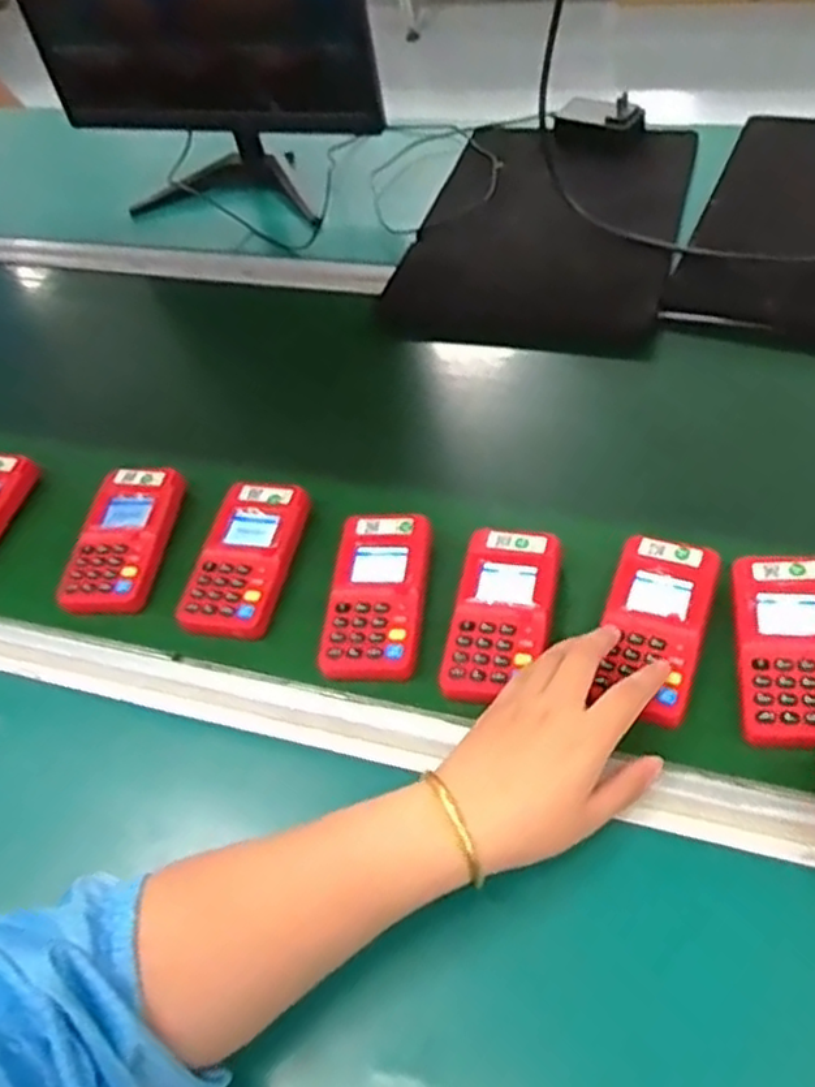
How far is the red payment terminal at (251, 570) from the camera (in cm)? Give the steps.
Opposite edges: (274, 484), (215, 636)
Physical size ≈ 11.8 cm
Apparent size = √((274 − 215)² + (636 − 484)²) = 163 px
Focal length ≈ 860 px
Depth = focal length × physical size ÷ apparent size = 860 × 11.8 ÷ 163 = 62.3 cm
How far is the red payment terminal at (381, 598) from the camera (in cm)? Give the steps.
Opposite edges: (388, 514), (363, 681)
Physical size ≈ 11.4 cm
Apparent size = √((388 − 363)² + (681 − 514)²) = 169 px
Depth = focal length × physical size ÷ apparent size = 860 × 11.4 ÷ 169 = 58.0 cm
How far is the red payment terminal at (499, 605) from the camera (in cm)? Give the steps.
Opposite edges: (521, 531), (483, 704)
Physical size ≈ 11.6 cm
Apparent size = √((521 − 483)² + (704 − 531)²) = 177 px
Depth = focal length × physical size ÷ apparent size = 860 × 11.6 ÷ 177 = 56.4 cm
